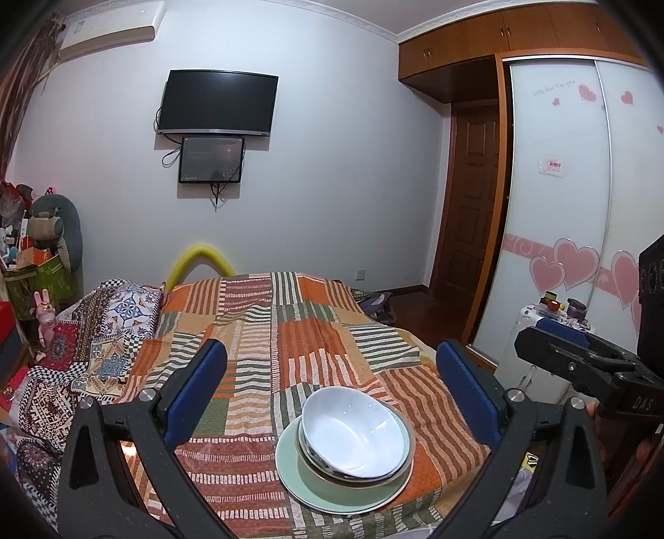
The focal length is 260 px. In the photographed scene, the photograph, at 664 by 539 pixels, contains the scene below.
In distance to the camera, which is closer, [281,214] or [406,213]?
[281,214]

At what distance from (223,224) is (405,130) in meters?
1.699

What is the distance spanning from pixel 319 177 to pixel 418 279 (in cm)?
153.2

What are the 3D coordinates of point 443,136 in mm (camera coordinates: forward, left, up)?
(2183, -1123, 1348)

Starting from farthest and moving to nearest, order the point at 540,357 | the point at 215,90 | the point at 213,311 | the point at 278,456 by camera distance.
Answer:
the point at 215,90
the point at 213,311
the point at 278,456
the point at 540,357

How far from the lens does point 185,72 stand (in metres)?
1.018

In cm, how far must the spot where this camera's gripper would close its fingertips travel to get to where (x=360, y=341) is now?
53.0

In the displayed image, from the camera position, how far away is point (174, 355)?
19.83 inches

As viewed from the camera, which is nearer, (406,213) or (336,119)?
(336,119)

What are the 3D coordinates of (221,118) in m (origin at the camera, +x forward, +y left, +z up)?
(1.249, 0.677, 0.911)

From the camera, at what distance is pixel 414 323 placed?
202.1 centimetres

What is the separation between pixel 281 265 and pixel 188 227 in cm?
72.7

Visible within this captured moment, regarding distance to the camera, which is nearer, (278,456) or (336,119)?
(278,456)

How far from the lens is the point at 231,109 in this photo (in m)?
1.258

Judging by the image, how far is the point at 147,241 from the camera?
1.311 meters

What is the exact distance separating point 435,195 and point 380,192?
2.405ft

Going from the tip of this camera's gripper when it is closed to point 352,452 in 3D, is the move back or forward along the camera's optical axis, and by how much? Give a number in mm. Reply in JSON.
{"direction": "forward", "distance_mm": 145}

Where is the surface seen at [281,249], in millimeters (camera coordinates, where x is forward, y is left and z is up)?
(1790, 368, 131)

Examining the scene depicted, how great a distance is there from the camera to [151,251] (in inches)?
52.83

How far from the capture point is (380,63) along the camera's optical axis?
163.8 centimetres

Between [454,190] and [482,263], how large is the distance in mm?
752

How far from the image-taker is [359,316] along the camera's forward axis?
2.822ft

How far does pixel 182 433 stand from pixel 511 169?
5.429 ft

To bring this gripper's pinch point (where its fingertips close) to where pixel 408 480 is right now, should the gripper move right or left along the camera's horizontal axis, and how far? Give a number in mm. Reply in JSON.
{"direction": "right", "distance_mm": 107}

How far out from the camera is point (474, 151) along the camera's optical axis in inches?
75.11

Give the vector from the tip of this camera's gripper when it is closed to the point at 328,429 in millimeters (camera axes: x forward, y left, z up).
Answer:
(169, 5, -187)

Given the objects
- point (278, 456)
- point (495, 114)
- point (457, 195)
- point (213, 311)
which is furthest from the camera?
point (457, 195)
